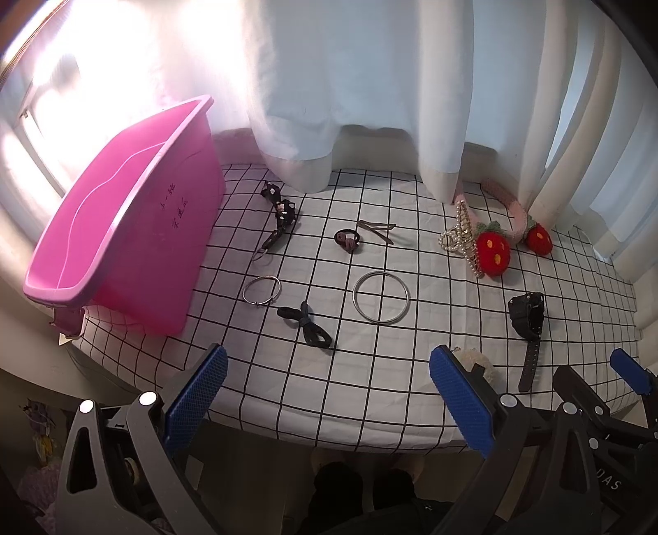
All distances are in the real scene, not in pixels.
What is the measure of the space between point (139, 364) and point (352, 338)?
0.32 metres

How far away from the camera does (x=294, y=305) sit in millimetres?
320

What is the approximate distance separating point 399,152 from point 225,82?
0.34 meters

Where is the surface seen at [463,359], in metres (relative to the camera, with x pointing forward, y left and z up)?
(0.235, -0.144, -0.091)

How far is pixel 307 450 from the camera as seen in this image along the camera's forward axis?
2.649 feet

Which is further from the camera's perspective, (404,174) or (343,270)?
(404,174)

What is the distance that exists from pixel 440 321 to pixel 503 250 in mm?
145

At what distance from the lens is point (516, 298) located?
268 millimetres

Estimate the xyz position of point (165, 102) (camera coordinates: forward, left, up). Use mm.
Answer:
(290, 282, 296)

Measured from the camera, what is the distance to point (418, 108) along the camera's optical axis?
0.29 m

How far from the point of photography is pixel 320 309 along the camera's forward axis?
315 millimetres

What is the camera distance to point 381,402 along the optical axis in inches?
10.07

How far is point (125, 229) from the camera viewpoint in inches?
6.55

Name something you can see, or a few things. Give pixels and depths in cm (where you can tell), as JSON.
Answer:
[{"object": "pink bin", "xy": [123, 247], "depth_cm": 17.6}, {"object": "small ring bangle", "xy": [261, 289]}, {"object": "large silver bangle", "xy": [381, 298]}, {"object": "brown hair tie", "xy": [348, 241]}, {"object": "black beaded strap", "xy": [280, 218], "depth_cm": 36.5}, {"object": "black bow tie", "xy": [306, 325]}]

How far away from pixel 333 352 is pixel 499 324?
9.11 inches

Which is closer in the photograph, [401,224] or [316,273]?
[316,273]

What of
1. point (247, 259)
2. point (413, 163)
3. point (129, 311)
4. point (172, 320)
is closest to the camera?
point (129, 311)

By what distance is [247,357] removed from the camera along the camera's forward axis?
288 mm
